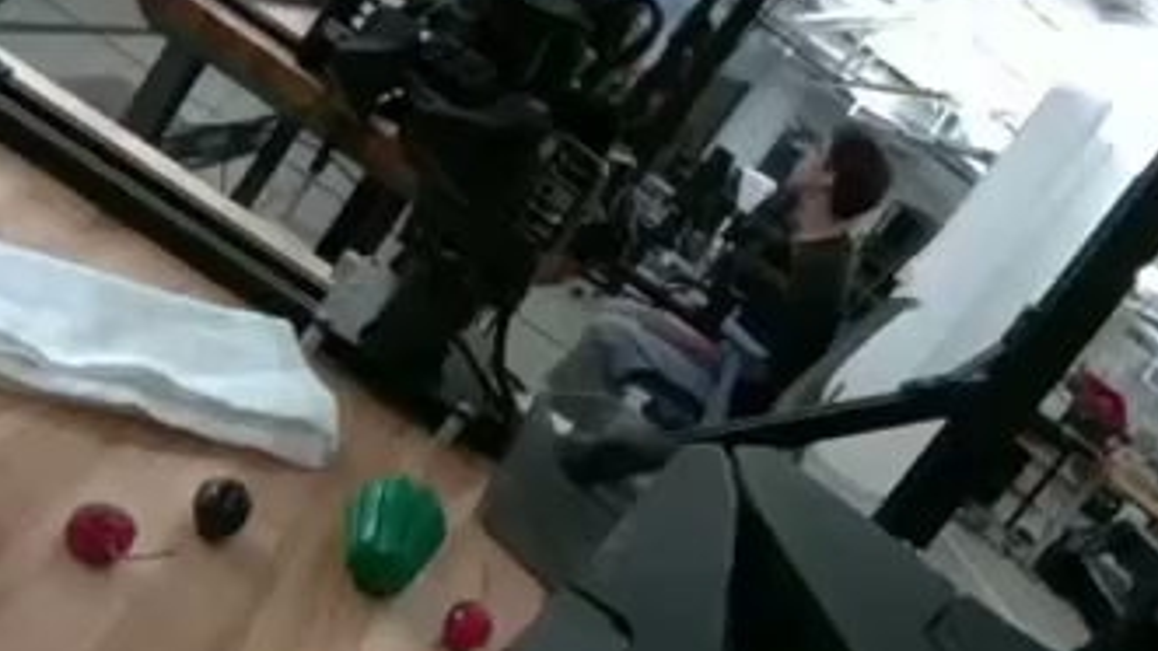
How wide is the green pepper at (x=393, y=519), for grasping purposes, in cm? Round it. 5
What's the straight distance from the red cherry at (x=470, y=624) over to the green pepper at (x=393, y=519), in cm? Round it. 6
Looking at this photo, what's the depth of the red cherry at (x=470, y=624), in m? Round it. 0.53
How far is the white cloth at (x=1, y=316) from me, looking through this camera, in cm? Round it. 50
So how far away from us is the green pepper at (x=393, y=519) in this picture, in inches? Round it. 21
